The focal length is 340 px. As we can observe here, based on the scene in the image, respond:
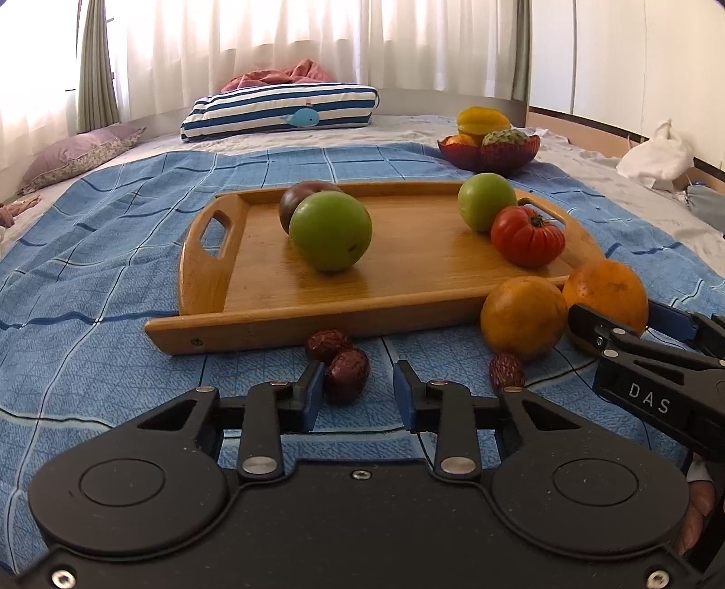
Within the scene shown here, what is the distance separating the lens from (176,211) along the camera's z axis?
1.206 feet

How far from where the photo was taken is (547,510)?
0.042 meters

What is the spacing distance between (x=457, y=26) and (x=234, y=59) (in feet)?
3.778

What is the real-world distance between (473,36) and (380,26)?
1.661ft

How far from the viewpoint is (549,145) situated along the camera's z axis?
0.967m

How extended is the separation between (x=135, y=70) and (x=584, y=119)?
2.135 metres

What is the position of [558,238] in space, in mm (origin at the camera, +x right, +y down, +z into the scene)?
(164, -40, 248)

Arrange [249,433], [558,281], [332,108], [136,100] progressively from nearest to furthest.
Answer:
[249,433] → [558,281] → [332,108] → [136,100]

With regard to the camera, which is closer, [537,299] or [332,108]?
[537,299]

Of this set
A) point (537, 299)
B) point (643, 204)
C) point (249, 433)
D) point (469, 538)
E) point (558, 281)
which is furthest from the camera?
point (643, 204)

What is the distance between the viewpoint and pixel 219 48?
1.242m

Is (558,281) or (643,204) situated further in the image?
(643,204)

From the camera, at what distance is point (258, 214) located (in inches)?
13.84

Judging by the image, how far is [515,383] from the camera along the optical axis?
0.502 ft

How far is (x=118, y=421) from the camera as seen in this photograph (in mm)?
128

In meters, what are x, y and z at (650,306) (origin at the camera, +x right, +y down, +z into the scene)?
(0.196, 0.014, 0.167)

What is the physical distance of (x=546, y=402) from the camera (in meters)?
0.083

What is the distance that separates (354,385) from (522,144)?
58.6 cm

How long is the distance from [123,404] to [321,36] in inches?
69.33

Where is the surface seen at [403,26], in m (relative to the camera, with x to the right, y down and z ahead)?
(0.211, -1.316, 1.334)

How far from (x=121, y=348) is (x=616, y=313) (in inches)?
12.27

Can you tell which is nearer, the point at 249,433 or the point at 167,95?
the point at 249,433

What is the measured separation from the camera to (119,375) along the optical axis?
15.6cm
